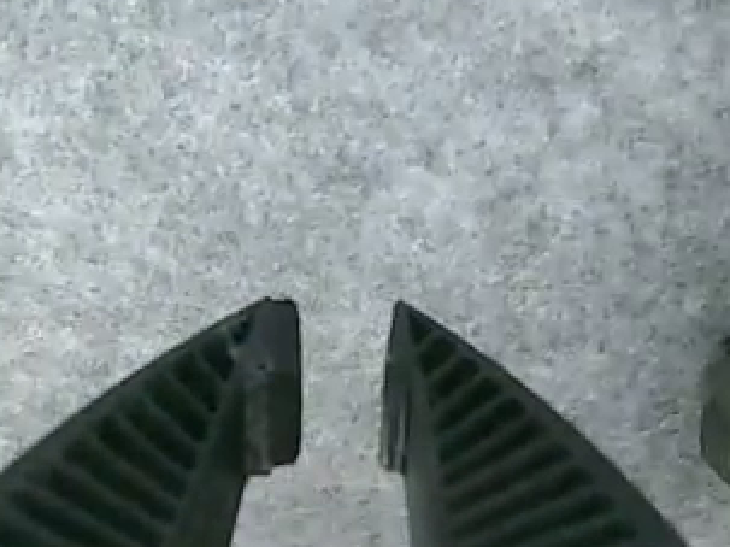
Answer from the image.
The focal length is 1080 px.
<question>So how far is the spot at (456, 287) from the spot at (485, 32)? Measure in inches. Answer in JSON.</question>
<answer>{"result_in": 2.2}</answer>
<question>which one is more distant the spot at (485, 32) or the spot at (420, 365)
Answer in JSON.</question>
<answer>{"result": "spot at (485, 32)"}</answer>
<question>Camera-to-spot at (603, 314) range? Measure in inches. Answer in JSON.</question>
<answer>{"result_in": 8.9}</answer>
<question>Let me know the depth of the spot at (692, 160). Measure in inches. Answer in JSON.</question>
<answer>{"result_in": 8.2}</answer>
